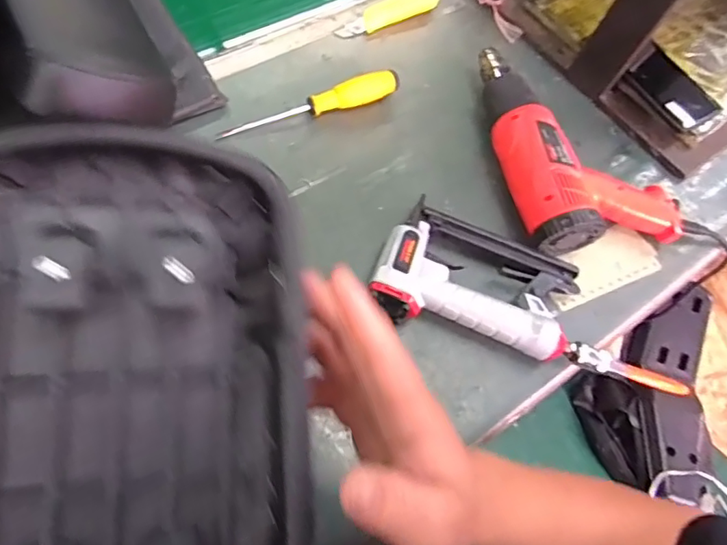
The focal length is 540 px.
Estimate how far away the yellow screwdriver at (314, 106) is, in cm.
64.4
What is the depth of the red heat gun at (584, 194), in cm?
63.0
